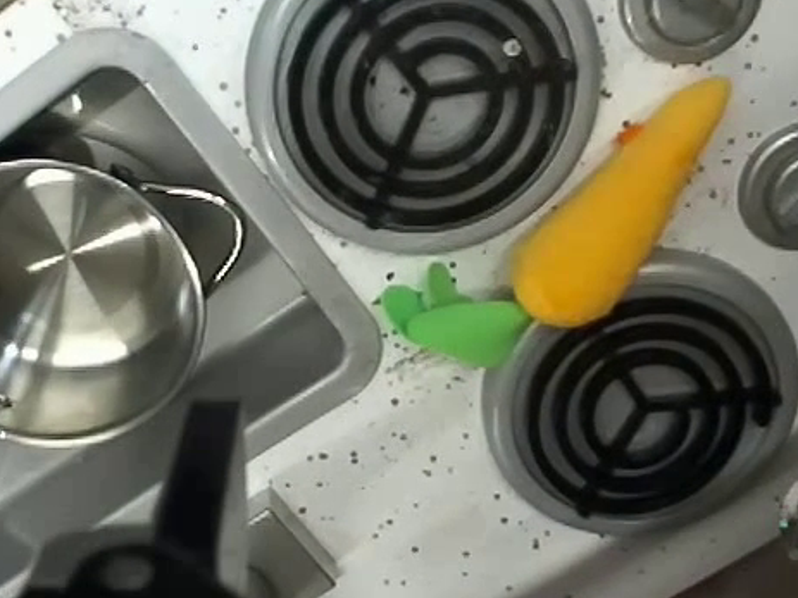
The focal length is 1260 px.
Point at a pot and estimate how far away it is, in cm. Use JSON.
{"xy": [50, 300], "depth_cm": 53.3}
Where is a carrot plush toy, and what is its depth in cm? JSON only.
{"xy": [612, 221], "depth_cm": 47.9}
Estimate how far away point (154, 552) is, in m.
0.12
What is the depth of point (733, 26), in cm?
47.5
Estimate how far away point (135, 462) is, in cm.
55.3
